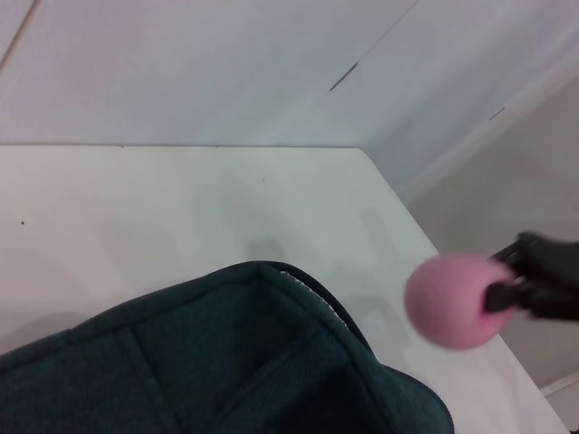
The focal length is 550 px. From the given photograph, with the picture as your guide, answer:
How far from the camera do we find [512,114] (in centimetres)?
126.3

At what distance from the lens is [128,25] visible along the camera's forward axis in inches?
14.59

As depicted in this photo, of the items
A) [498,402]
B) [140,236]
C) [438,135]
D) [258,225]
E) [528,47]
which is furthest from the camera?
[438,135]

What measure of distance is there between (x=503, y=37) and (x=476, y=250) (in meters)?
0.779

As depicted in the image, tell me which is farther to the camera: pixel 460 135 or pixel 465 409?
pixel 460 135

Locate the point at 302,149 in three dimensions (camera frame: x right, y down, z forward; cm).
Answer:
(2.5, -9.5, 74.1)

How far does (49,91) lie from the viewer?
0.385m

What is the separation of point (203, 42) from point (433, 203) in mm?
1169

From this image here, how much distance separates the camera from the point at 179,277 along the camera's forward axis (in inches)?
17.77

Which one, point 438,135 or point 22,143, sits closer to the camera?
point 22,143

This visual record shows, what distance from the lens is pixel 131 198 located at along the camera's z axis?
0.466 m

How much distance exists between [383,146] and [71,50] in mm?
660

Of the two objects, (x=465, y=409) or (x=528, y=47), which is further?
(x=528, y=47)

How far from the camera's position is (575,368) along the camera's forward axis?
131.3cm

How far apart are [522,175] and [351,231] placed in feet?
2.821

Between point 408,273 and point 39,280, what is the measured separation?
1.657ft

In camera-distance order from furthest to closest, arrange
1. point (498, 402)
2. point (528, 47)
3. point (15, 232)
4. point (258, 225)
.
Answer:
point (528, 47)
point (498, 402)
point (258, 225)
point (15, 232)

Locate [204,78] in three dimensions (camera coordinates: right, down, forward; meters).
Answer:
(-0.068, -0.121, 0.472)

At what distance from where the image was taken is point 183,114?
0.504 m

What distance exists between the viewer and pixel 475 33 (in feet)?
2.379

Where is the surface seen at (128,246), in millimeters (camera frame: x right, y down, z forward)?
(-122, 21, 433)

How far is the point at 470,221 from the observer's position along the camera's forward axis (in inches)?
57.39

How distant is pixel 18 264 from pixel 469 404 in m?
0.520
